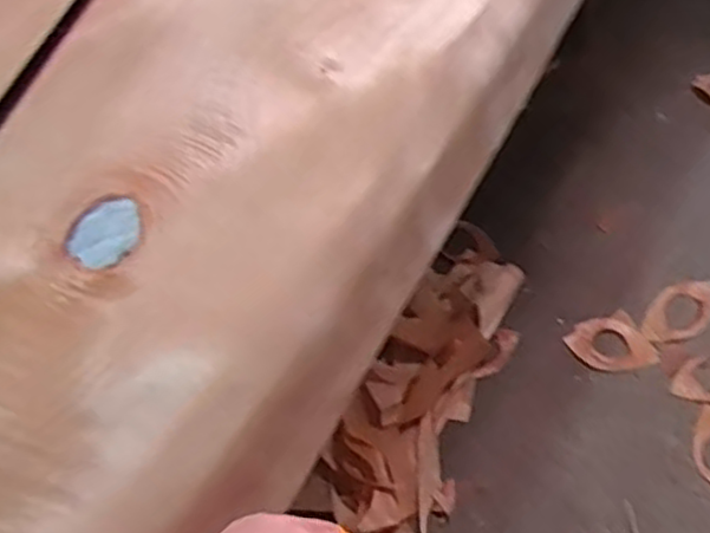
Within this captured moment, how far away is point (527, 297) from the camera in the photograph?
1549 millimetres

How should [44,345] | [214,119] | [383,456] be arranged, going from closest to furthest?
[44,345] → [214,119] → [383,456]

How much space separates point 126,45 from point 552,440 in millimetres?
942

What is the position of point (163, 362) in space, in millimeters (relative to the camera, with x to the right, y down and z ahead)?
(-174, 91, 789)

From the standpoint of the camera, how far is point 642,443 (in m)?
1.360

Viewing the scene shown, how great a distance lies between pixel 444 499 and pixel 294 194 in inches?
29.21

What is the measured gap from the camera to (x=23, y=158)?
915 mm

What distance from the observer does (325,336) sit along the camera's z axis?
824mm

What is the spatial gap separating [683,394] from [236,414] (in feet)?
3.072

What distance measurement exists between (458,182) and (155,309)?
0.392 meters

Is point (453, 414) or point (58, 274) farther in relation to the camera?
point (453, 414)

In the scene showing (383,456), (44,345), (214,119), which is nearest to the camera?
(44,345)

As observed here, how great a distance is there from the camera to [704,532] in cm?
128.0

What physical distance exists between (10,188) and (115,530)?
1.262ft

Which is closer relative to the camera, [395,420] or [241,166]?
[241,166]

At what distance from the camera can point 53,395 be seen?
2.573ft

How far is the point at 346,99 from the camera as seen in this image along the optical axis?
89.6 cm

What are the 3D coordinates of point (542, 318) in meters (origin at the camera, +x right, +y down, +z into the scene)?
(0.367, 0.101, 1.514)

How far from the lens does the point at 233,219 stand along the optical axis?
0.854 metres

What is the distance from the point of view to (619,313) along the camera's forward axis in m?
1.477

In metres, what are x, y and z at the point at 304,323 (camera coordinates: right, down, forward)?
(-0.046, 0.057, 0.808)

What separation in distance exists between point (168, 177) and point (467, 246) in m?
0.857

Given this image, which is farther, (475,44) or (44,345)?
(475,44)
